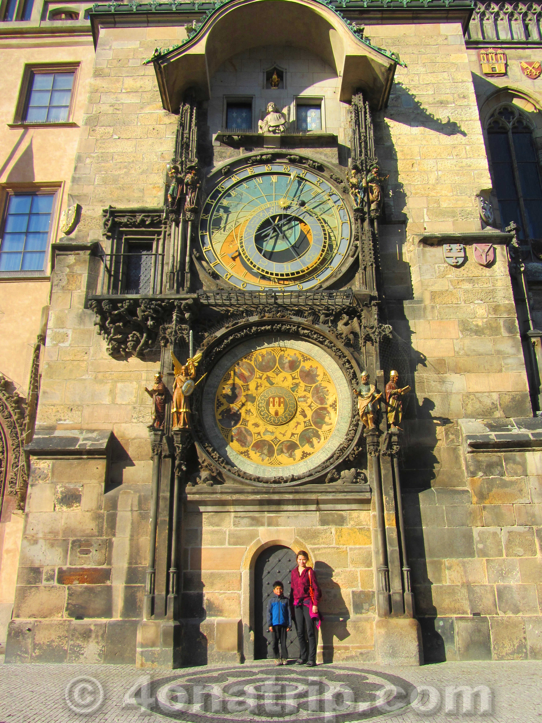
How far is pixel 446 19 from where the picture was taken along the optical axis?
13.4m

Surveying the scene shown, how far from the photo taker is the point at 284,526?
31.1 feet

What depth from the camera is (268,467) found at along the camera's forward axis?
9.79m

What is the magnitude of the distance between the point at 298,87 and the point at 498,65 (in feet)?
19.2

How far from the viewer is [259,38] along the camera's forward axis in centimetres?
1300

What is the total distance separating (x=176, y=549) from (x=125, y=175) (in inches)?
283

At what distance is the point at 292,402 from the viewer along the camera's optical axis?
33.3 ft

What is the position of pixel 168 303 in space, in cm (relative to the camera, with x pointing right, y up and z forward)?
(-172, 96, 1032)

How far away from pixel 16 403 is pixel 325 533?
6.61m

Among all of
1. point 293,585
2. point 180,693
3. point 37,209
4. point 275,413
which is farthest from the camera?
point 37,209

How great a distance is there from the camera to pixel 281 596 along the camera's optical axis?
8.71m

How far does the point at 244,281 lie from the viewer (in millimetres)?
11000

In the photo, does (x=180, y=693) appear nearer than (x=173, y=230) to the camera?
Yes

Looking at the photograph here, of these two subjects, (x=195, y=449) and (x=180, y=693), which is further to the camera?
(x=195, y=449)

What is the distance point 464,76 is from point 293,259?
228 inches

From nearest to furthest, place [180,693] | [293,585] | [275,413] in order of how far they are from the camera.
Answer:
1. [180,693]
2. [293,585]
3. [275,413]

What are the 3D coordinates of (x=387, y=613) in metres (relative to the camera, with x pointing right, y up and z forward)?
(1.64, -3.55, 8.72)

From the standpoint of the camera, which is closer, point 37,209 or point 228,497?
point 228,497

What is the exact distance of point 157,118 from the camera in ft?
41.3

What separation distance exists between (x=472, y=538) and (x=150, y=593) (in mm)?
4880

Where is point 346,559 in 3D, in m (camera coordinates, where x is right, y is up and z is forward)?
(1.13, -2.97, 9.30)

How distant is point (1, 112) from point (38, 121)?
893 millimetres

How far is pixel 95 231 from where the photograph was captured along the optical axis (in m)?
11.6
